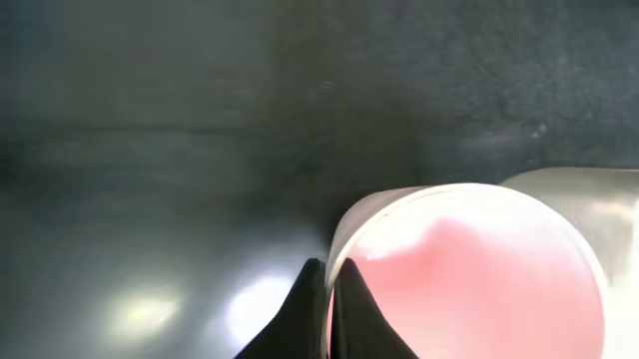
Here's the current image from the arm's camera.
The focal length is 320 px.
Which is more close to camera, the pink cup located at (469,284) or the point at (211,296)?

pink cup located at (469,284)

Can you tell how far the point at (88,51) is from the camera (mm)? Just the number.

157

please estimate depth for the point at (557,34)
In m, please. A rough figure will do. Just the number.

0.22

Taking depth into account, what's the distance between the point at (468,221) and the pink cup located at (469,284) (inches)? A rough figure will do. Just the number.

1

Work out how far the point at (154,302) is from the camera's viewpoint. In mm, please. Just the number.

165

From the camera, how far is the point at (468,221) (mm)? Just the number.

144

